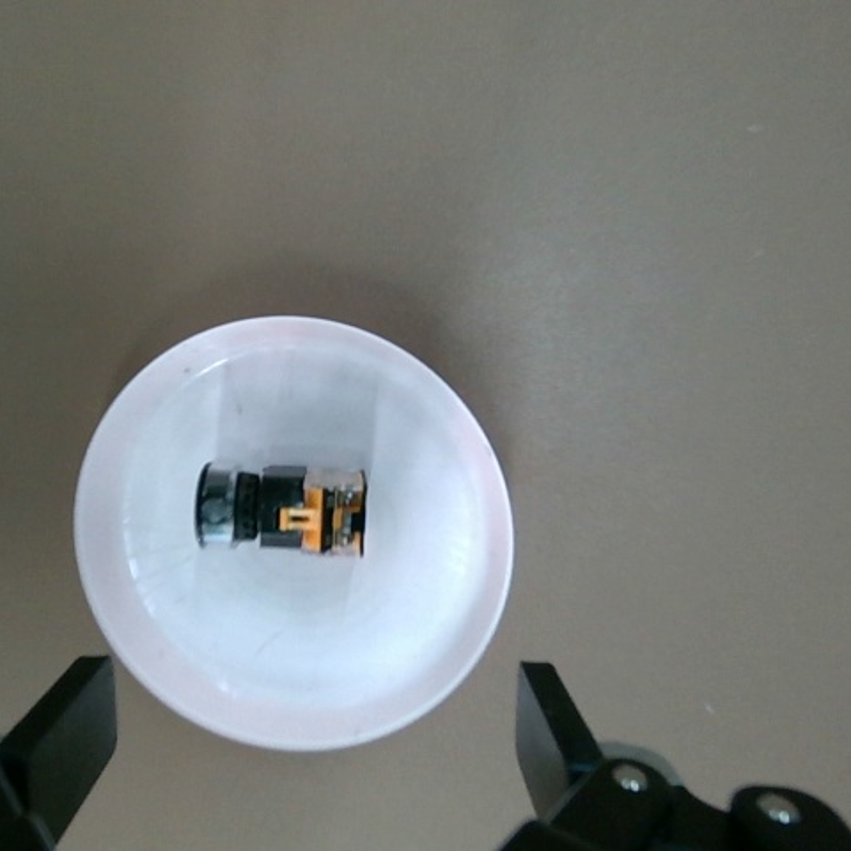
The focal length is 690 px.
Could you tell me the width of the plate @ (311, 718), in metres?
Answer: Roughly 0.188 m.
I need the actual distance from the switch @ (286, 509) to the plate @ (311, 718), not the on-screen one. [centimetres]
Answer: Around 10.3 cm, point to point.
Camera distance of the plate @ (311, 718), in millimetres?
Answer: Roughly 301 mm.
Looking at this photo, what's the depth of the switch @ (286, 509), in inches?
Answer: The camera is 10.5 in from the switch @ (286, 509).
